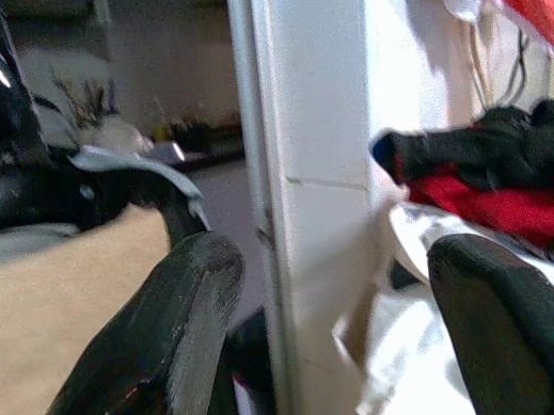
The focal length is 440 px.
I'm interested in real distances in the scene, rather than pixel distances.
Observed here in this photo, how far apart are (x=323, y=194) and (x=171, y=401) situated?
484 mm

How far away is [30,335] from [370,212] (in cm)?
36.7

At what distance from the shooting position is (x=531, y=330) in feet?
0.20

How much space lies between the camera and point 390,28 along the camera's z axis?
0.46 metres

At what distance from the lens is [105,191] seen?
667mm

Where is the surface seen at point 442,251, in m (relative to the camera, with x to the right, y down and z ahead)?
(0.038, 0.010, 0.097)

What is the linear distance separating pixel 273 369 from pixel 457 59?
56.0cm

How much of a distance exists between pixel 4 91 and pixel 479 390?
2.798 feet

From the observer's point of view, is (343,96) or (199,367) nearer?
(199,367)

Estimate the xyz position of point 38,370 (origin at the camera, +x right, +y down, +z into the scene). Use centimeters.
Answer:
(-22.4, 15.5, 41.9)

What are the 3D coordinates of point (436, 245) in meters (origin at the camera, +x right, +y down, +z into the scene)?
(0.038, 0.009, 0.102)

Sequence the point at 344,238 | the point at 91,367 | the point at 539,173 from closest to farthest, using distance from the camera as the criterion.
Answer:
the point at 91,367
the point at 539,173
the point at 344,238

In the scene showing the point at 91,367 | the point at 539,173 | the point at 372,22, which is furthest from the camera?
the point at 372,22

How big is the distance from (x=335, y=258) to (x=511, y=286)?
492 millimetres

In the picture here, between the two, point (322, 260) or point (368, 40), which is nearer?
point (368, 40)

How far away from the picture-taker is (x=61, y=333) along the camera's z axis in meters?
0.44

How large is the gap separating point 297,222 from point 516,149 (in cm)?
32.6

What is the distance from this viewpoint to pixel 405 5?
47.8cm

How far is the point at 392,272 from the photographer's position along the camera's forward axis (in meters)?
0.37

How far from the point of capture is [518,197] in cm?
28.9

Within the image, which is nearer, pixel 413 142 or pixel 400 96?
pixel 413 142

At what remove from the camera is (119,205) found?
615 mm

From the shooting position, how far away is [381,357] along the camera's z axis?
12.36 inches
